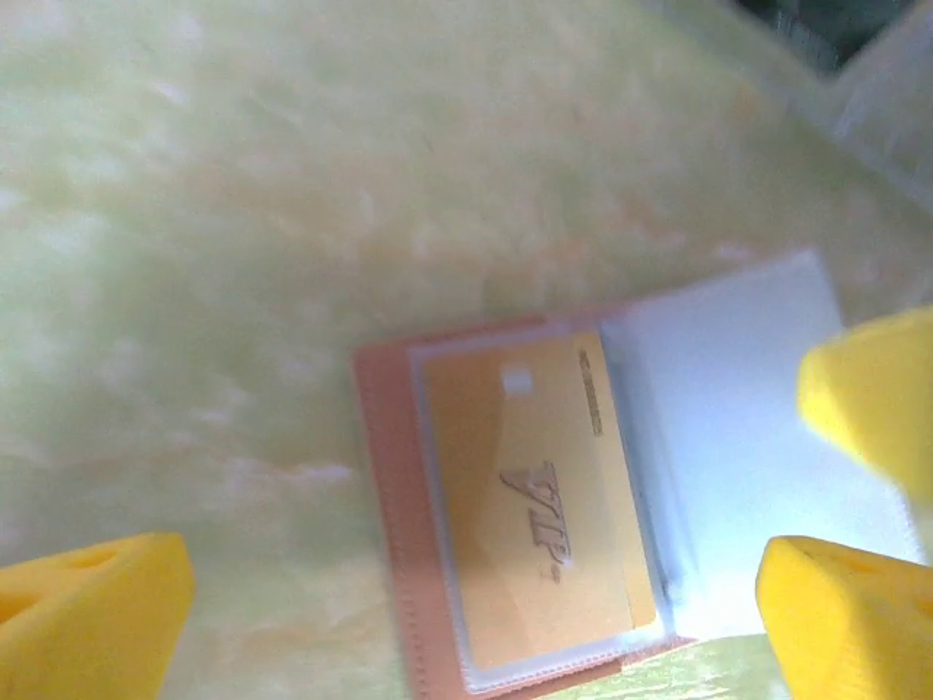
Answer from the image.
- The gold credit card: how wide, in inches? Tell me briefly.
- Width-wise, the gold credit card comes in at 2.1 inches.
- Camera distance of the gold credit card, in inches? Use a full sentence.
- The photo places the gold credit card at a depth of 6.3 inches.
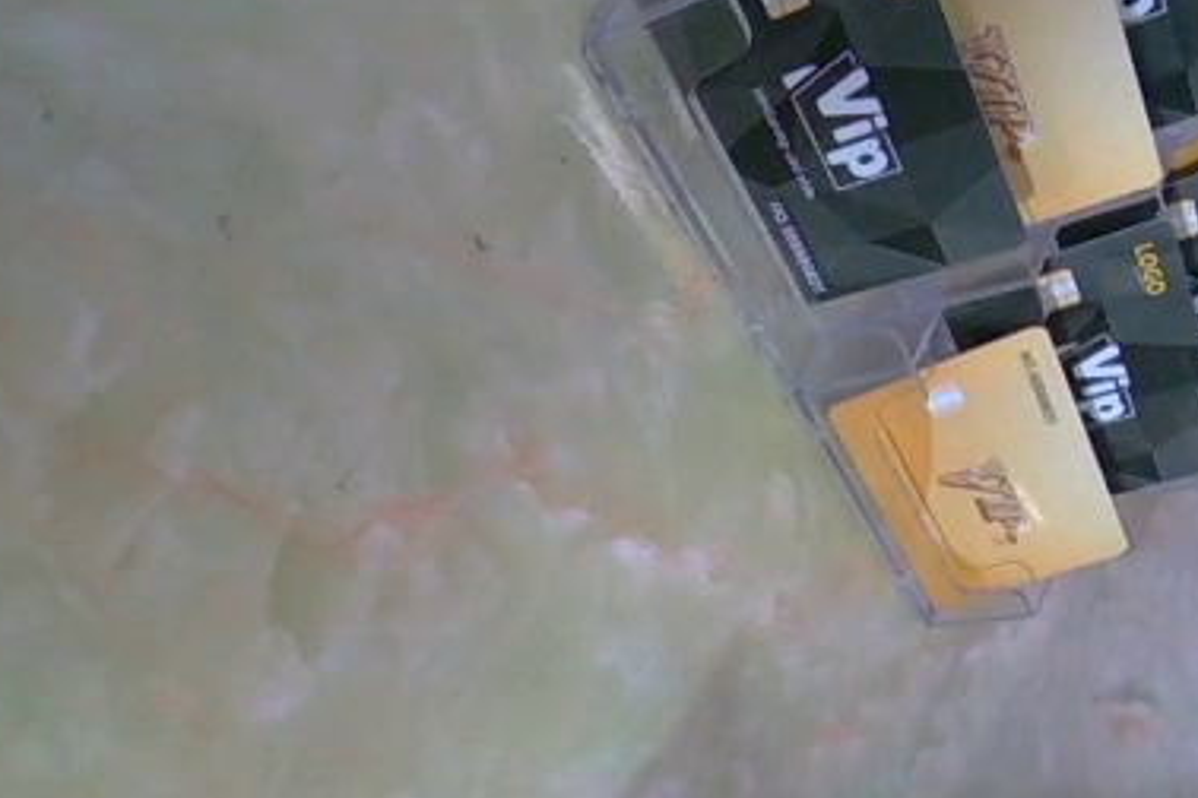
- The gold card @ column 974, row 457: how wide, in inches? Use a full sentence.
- Width-wise, the gold card @ column 974, row 457 comes in at 2.1 inches.
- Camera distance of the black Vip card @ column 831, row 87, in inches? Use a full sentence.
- The photo places the black Vip card @ column 831, row 87 at a depth of 10.0 inches.
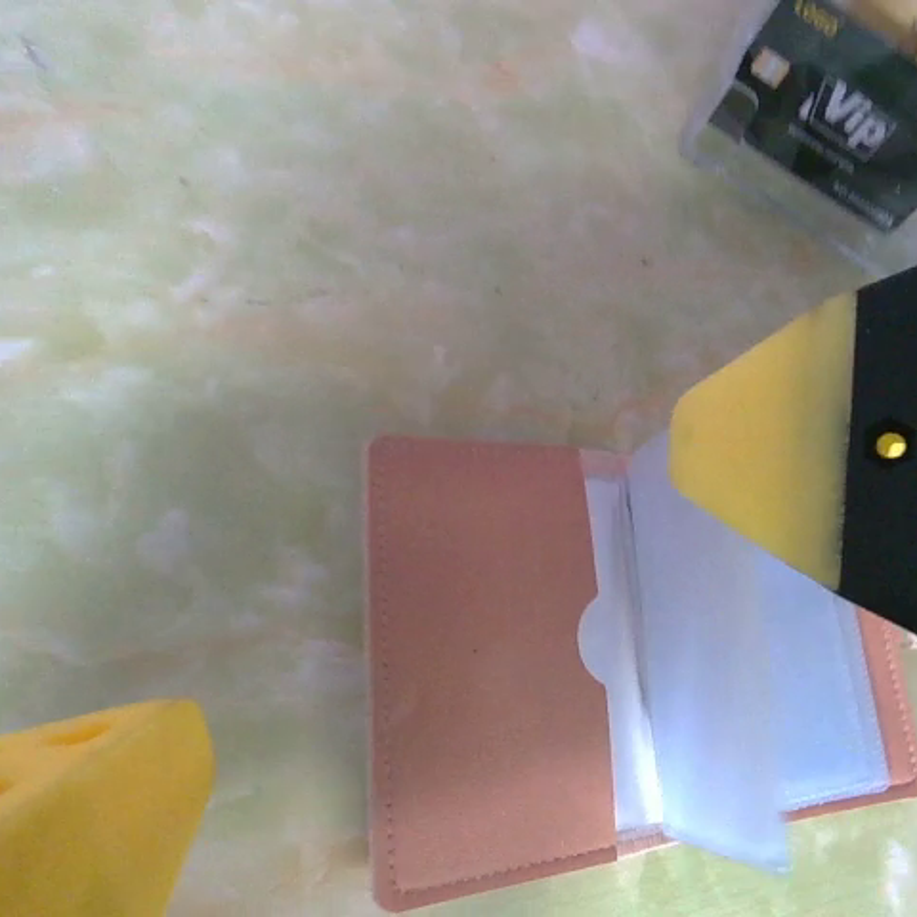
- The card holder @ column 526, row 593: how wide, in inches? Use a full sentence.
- Width-wise, the card holder @ column 526, row 593 comes in at 4.0 inches.
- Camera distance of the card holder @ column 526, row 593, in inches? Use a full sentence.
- The photo places the card holder @ column 526, row 593 at a depth of 7.7 inches.
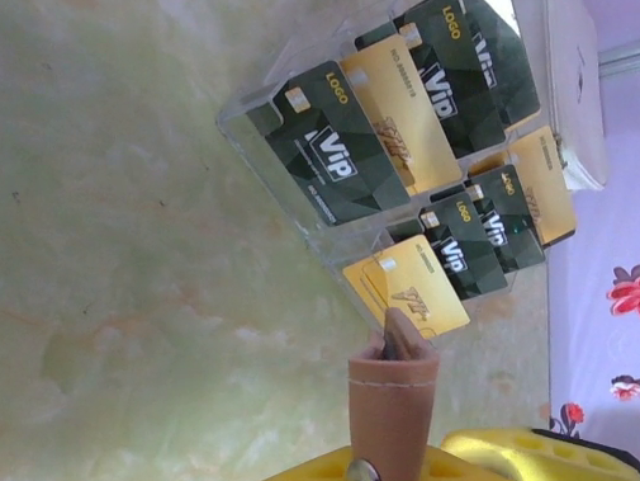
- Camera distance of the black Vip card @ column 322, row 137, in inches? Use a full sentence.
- The photo places the black Vip card @ column 322, row 137 at a depth of 9.8 inches.
